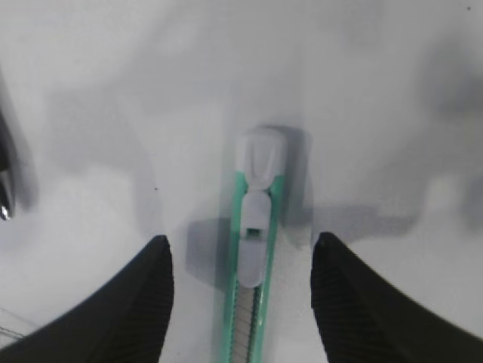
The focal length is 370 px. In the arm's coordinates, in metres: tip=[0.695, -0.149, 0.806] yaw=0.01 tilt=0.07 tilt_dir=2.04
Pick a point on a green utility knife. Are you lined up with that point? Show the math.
Green utility knife: at (262, 147)
Spot straight below the gripper: (239, 245)
Gap right in the image: about 0.006 m
Gap up in the image: about 0.034 m
Image right, in the arm's axes = (cos(yaw), sin(yaw)) = (cos(0.01), sin(0.01)) = (1.000, 0.010)
Image up, in the arm's axes = (-sin(yaw), cos(yaw)) = (-0.010, 1.000)
Move = gap right * image right + gap up * image up = 0.006 * (1.000, 0.010) + 0.034 * (-0.010, 1.000) = (0.006, 0.034) m
New position = tip + move = (0.695, -0.149) + (0.006, 0.034) = (0.701, -0.115) m
Distance to move = sqrt(0.006^2 + 0.034^2) = 0.035 m
Lined up (within 0.02 m)? 0.035 >= 0.02, so no
